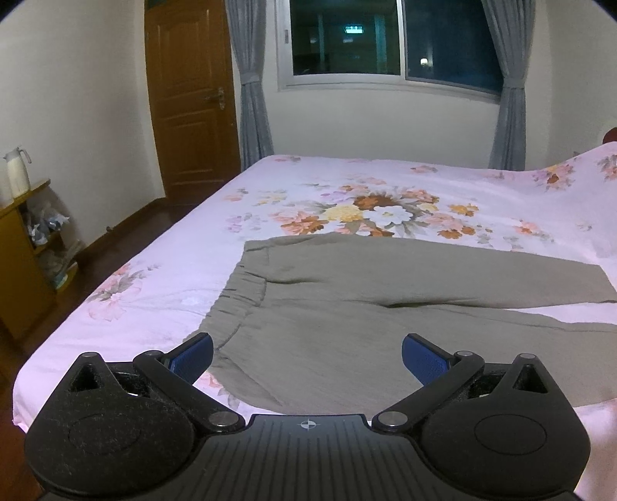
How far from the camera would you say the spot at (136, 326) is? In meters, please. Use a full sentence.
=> In this image, the depth of the spot at (136, 326) is roughly 0.406 m.
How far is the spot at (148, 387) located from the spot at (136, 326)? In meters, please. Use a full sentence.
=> The distance from the spot at (148, 387) to the spot at (136, 326) is 0.409 m.
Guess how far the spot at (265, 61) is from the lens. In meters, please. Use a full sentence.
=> The range from the camera to the spot at (265, 61) is 1.708 m.
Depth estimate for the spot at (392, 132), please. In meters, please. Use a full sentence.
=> The range from the camera to the spot at (392, 132) is 1.840 m.
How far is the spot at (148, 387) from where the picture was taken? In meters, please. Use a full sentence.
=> The spot at (148, 387) is at a depth of 0.075 m.
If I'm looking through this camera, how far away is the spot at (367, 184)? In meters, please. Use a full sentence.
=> The distance from the camera to the spot at (367, 184) is 0.967 m.
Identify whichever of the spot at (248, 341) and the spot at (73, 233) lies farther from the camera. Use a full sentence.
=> Of the spot at (248, 341) and the spot at (73, 233), the more distant from the viewpoint is the spot at (73, 233).
